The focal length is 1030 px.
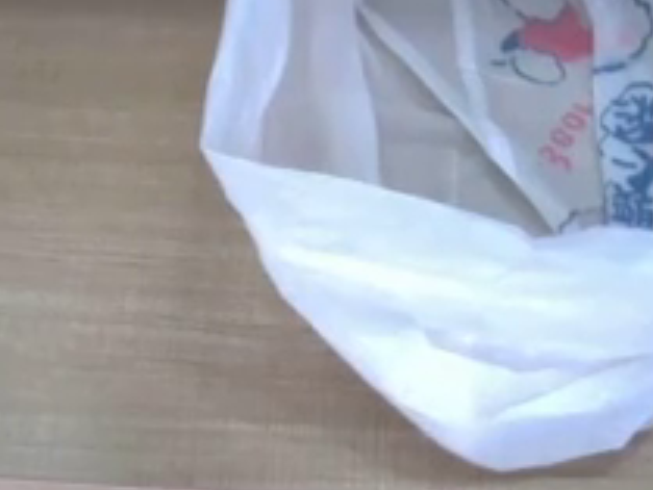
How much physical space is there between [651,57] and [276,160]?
0.704 ft

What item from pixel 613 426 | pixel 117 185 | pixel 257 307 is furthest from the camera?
pixel 117 185

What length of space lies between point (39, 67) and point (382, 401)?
0.784 ft

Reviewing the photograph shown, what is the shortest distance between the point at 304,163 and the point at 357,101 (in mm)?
71

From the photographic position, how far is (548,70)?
52.3 centimetres

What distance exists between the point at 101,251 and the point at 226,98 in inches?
3.97

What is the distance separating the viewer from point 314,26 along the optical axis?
1.610 feet

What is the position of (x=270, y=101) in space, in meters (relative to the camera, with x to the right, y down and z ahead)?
(-0.023, -0.053, 0.403)

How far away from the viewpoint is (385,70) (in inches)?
19.93

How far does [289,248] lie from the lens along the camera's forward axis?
35.3 cm

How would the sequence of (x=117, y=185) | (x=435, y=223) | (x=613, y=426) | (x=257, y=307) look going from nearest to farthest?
1. (x=435, y=223)
2. (x=613, y=426)
3. (x=257, y=307)
4. (x=117, y=185)

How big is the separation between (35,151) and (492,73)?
0.218 meters

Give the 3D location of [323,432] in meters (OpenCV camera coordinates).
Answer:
(-0.002, 0.071, 0.385)

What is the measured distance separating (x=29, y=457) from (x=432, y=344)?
0.495 ft

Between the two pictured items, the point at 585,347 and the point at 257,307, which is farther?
the point at 257,307

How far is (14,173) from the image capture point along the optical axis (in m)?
0.457

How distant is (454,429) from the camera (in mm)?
364

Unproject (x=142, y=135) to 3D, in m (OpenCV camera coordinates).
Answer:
(-0.085, -0.048, 0.478)

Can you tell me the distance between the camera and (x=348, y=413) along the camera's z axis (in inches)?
15.43

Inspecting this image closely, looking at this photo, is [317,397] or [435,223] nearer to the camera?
[435,223]

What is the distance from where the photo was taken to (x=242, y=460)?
37.5 cm

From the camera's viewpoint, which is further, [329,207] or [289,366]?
[289,366]

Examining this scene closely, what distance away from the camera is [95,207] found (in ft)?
1.467
